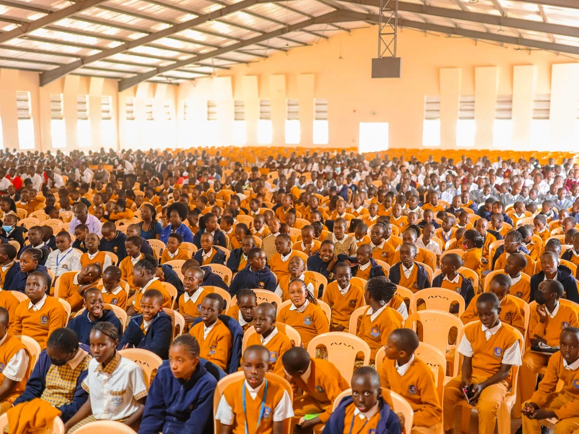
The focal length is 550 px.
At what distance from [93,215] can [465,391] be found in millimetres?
7418

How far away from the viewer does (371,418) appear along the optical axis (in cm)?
317

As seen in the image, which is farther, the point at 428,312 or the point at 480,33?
the point at 480,33

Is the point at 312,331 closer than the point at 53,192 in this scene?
Yes

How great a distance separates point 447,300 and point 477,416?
1443 mm

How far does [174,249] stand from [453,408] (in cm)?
449

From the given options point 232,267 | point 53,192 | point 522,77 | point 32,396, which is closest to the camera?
point 32,396

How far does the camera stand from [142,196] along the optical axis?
482 inches

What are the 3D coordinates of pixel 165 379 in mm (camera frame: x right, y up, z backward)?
(-808, -1057, -3573)

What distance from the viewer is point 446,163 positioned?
18.2 m

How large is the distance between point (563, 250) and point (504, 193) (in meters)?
4.81

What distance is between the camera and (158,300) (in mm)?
4562

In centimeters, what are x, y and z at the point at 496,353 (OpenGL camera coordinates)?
(162, -107, -428)

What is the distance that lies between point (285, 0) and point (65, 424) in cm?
1799

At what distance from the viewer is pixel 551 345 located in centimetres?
488

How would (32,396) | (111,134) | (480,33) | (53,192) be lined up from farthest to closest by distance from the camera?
(111,134), (480,33), (53,192), (32,396)

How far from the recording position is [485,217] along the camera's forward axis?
32.3ft

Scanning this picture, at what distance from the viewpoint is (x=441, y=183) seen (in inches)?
518

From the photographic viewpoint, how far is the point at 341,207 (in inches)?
395

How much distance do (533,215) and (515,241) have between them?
377cm

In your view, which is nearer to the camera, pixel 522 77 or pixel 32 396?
pixel 32 396

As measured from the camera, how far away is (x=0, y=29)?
17906mm

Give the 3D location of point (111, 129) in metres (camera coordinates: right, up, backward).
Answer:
(-9.59, 4.71, -29.55)
